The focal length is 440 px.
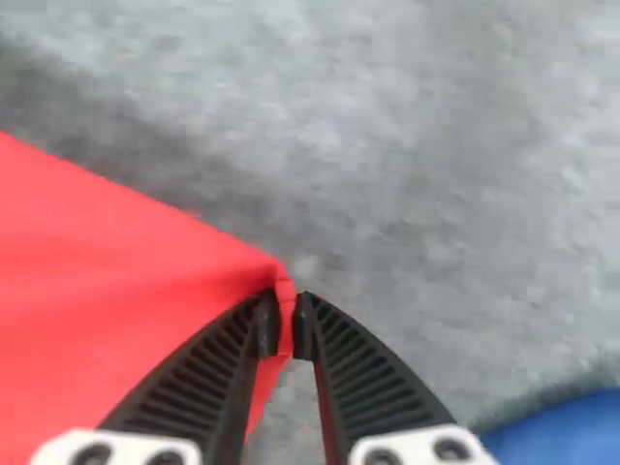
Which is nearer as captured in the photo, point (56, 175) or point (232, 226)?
point (56, 175)

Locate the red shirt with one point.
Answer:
(108, 292)

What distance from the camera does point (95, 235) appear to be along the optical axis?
13.3cm

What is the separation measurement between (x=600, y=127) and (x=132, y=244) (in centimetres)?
18.5

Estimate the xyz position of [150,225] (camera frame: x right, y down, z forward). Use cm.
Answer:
(-5.2, -0.2, 13.4)

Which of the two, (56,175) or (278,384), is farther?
(278,384)

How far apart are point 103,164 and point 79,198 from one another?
17 mm

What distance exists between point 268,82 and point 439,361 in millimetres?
126

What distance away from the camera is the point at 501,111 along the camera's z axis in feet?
0.56

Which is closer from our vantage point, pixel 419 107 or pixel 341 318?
pixel 341 318

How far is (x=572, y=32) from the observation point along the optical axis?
0.17 meters

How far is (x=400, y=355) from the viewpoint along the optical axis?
6.79 inches

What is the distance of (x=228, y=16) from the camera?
14.5 centimetres

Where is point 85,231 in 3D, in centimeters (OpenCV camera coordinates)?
(-7.0, -0.1, 13.2)

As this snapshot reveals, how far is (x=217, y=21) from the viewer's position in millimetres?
145

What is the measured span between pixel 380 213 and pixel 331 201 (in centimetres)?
1.9

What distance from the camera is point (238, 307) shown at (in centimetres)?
12.0

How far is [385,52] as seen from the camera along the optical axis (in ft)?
0.52
